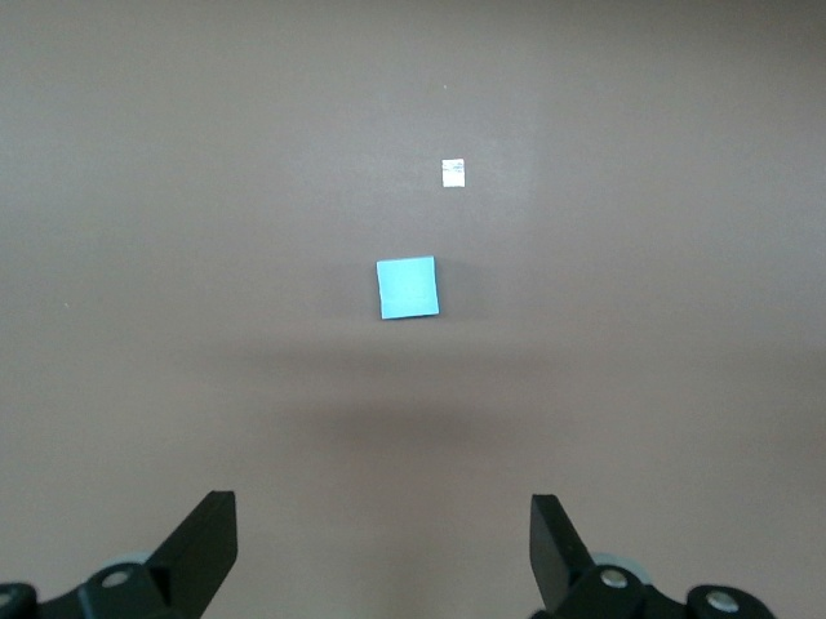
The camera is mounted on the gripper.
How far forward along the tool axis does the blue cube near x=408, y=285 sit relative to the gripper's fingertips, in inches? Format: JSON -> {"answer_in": 15.5}
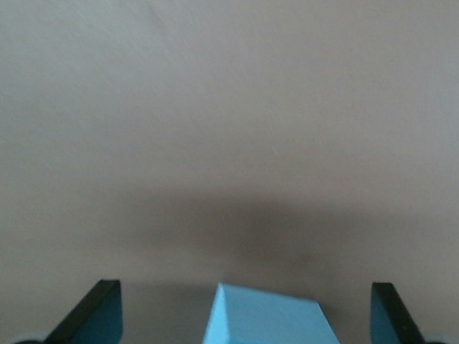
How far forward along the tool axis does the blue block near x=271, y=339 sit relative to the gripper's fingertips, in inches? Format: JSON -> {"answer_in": 0.6}
